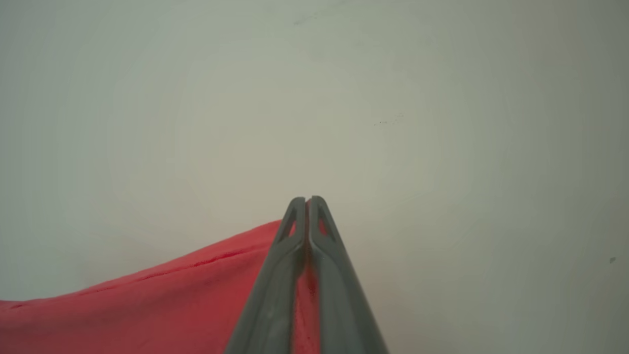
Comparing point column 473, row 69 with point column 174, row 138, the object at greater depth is point column 174, row 138.
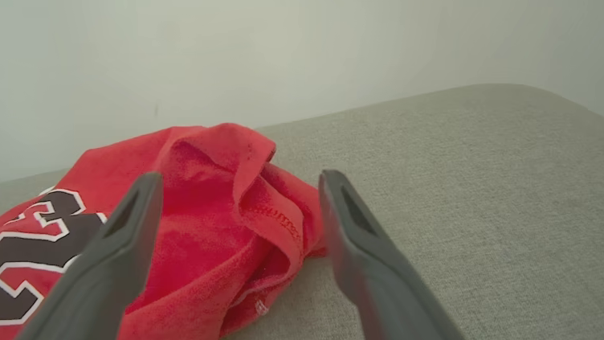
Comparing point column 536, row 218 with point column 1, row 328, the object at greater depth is point column 536, row 218.
